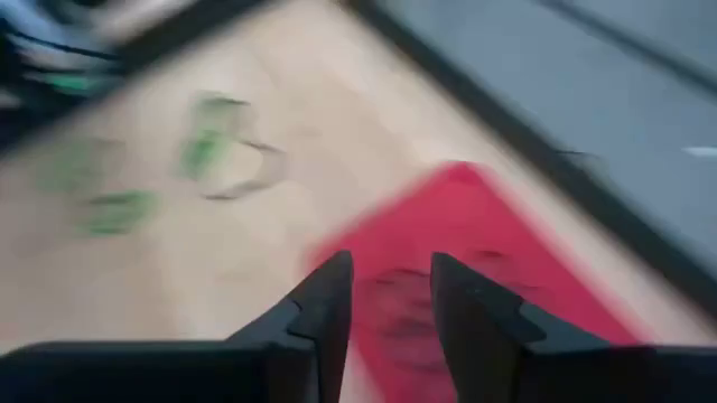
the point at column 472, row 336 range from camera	7.6cm
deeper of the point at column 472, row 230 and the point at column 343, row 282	The point at column 472, row 230
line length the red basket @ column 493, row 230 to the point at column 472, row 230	1.8cm
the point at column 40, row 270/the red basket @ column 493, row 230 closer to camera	The red basket @ column 493, row 230
